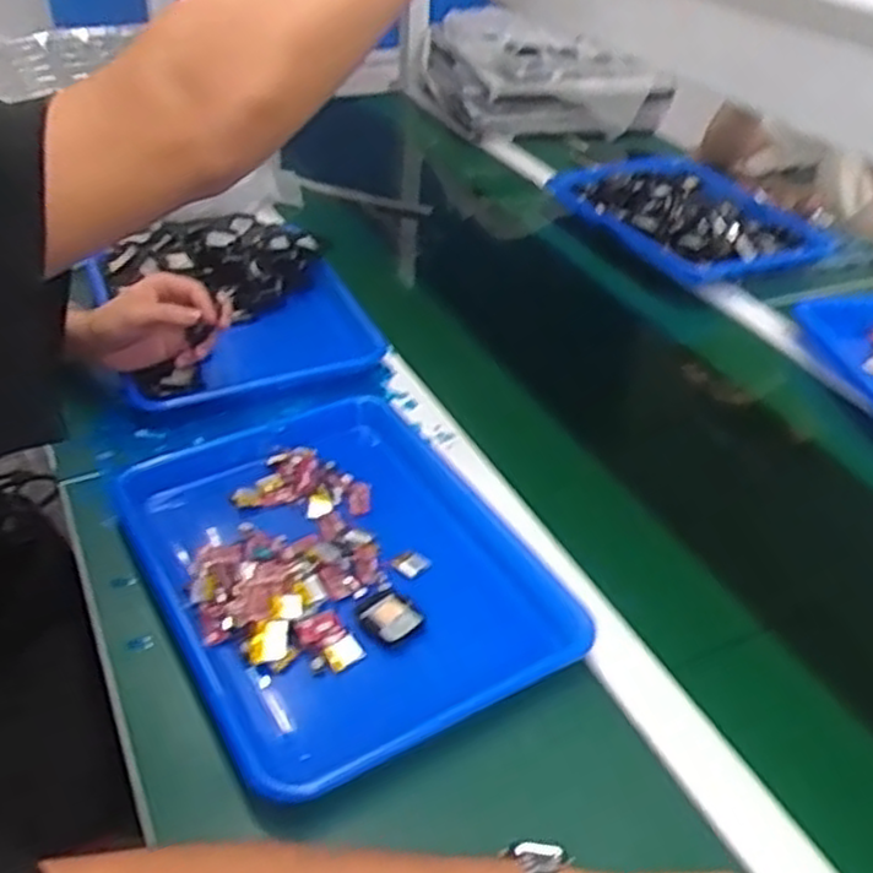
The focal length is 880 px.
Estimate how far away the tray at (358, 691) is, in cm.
64.4
